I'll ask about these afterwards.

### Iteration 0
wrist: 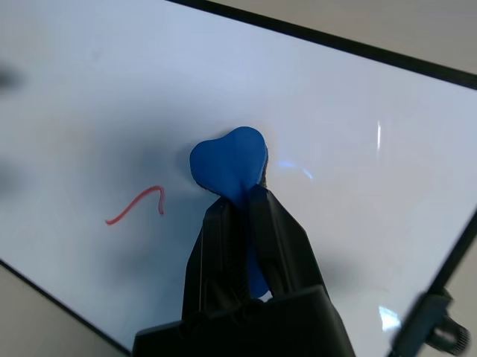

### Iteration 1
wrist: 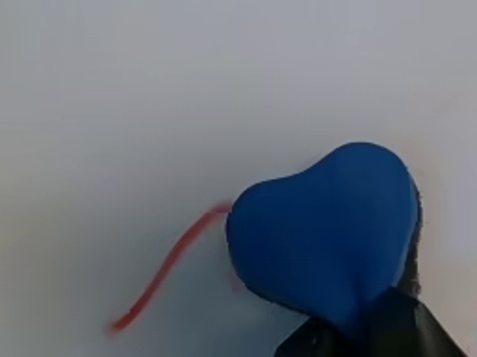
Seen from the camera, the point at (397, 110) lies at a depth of 16.8 centimeters.
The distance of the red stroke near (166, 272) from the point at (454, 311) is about 7.6 centimeters.
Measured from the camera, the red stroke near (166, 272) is 19.5 centimeters away.
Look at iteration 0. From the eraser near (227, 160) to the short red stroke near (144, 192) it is 9.5 centimeters.

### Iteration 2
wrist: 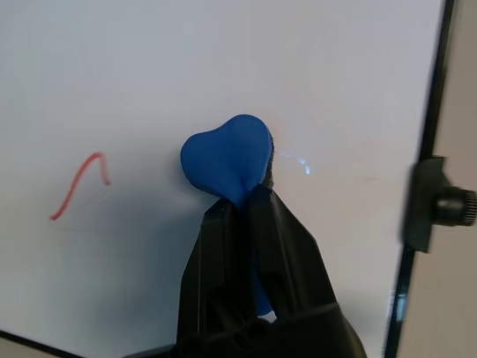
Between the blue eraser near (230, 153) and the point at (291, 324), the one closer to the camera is the point at (291, 324).
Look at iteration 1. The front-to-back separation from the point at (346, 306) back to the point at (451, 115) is 4.6 centimeters.

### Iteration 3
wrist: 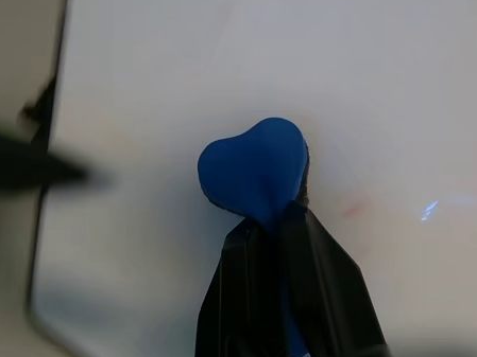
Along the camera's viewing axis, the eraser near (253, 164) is 12.6 centimeters out.
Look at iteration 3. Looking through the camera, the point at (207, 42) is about 19.2 centimeters away.
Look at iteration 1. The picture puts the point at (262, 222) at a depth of 13.1 centimeters.

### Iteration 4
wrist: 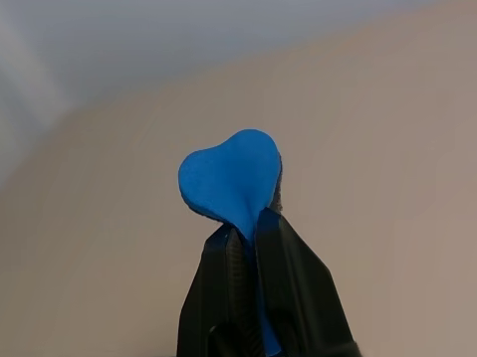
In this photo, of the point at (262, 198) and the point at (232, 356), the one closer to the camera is the point at (232, 356).
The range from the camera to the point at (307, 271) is 9.2 centimeters.
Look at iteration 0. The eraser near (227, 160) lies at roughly 13.1 centimeters from the camera.
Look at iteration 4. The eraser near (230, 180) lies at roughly 12.5 centimeters from the camera.
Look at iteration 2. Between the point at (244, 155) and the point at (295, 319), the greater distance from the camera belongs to the point at (244, 155).
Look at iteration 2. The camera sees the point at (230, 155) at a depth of 13.0 centimeters.
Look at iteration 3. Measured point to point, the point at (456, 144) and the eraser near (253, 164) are 7.6 centimeters apart.
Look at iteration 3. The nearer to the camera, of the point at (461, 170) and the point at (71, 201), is the point at (461, 170).
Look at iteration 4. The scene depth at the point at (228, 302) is 8.9 centimeters.
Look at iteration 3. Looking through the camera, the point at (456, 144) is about 14.4 centimeters away.
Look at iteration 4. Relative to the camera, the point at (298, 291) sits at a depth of 8.5 centimeters.
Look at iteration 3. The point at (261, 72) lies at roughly 17.9 centimeters from the camera.
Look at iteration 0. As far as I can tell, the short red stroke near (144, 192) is 20.4 centimeters from the camera.
